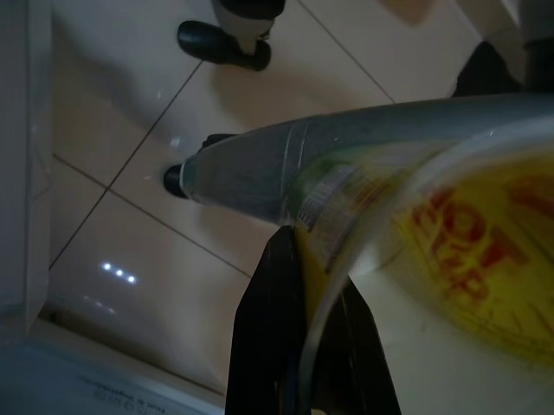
depth margin the surface at x=400, y=22 over the surface at x=194, y=129 ... 170 millimetres
depth margin the surface at x=319, y=21 over the surface at x=180, y=23 ... 109 millimetres
depth margin the surface at x=369, y=75 over the surface at x=170, y=104 ... 168 millimetres
sensor-to-surface at x=197, y=110 distance ... 685 millimetres
the surface at x=194, y=129 / the surface at x=170, y=104 distance ... 64 millimetres
distance from the surface at x=369, y=75 to the surface at x=197, y=110 ... 424 millimetres
